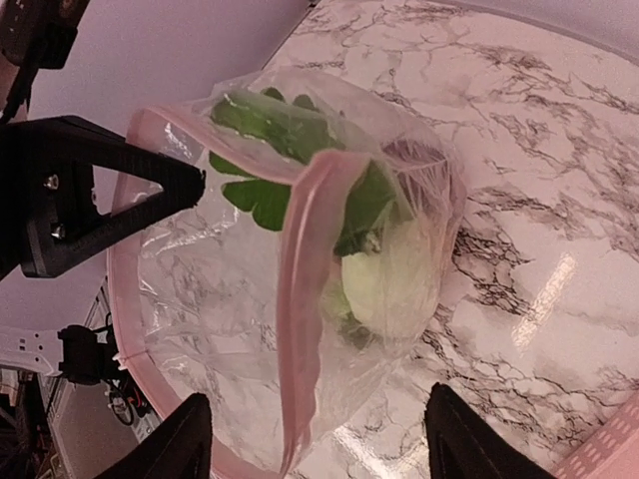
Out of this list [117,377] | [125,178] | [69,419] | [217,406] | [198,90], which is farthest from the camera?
[69,419]

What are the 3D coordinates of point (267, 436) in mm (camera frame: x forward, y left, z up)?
(346, 50, -227)

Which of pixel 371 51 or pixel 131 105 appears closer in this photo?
pixel 371 51

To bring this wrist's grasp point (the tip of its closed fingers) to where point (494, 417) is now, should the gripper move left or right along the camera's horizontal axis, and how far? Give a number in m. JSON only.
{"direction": "right", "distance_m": 0.158}

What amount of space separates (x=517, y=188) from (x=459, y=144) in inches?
3.12

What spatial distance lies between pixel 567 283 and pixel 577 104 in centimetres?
19.1

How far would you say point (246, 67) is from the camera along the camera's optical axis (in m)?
0.608

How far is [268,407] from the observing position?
35.7cm

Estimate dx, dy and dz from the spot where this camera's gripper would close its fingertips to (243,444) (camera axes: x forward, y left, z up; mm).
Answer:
(264, 83, -198)

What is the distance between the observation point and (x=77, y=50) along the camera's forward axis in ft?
1.306

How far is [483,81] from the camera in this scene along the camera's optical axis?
0.334m

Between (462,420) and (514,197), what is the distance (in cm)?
28.0

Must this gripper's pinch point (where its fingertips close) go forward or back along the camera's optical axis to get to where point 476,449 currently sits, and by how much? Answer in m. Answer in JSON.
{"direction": "back", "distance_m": 0.035}

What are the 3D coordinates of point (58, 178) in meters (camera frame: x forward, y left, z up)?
(0.113, 0.103, 0.024)

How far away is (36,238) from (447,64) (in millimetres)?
434

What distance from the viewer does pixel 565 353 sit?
0.225 m

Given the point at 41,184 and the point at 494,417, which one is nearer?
the point at 41,184

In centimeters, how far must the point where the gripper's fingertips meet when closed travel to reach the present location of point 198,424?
3.4

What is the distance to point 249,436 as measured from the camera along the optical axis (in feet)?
1.173

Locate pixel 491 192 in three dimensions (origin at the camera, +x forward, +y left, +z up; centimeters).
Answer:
(30.1, -17.5, 4.3)

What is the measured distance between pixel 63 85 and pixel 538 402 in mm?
722

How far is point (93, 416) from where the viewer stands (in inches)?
21.94

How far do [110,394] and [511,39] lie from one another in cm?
85.4

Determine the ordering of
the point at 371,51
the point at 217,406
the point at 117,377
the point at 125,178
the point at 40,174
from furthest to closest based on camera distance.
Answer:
the point at 117,377 → the point at 371,51 → the point at 217,406 → the point at 125,178 → the point at 40,174

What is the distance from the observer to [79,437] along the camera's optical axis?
57.7cm

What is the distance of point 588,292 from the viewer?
0.228m
